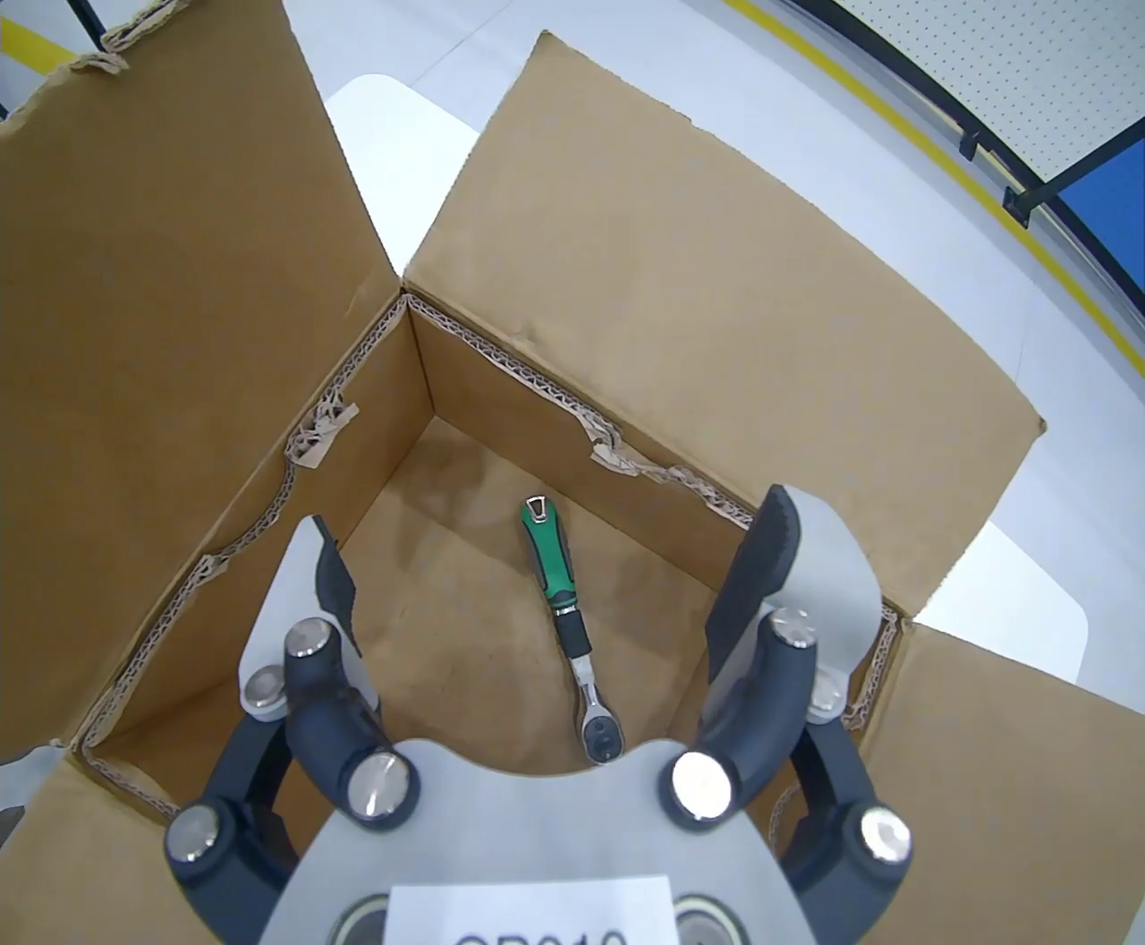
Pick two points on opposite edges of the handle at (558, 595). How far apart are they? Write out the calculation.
Physical size ≈ 12.1 cm
Endpoints: (535, 496), (573, 658)
Apparent size = √((573 - 535)² + (658 - 496)²) = 166 px
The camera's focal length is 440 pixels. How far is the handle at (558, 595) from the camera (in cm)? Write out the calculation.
Depth = focal length × physical size / apparent size = 440 × 12.1 / 166 = 32.1 cm
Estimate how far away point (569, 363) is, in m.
0.204
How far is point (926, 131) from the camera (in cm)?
145.9
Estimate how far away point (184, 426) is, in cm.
14.0
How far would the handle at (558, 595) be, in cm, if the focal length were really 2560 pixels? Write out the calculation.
Depth = focal length × physical size / apparent size = 2560 × 12.1 / 166 = 186.6 cm
